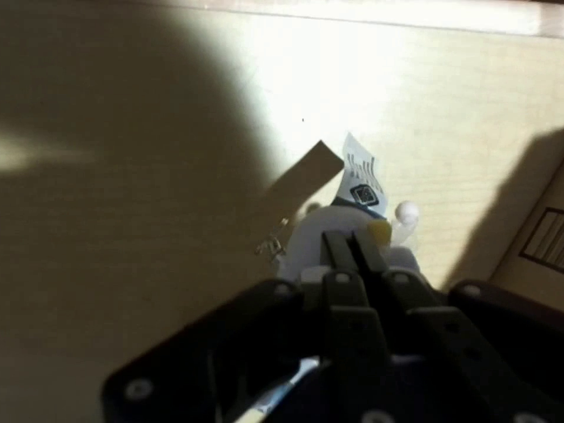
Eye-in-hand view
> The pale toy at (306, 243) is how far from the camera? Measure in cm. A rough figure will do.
It's about 17 cm away.
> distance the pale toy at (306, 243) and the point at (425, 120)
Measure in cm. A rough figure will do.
Around 17 cm.
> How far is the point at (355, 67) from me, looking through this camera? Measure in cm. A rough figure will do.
Maybe 28 cm.
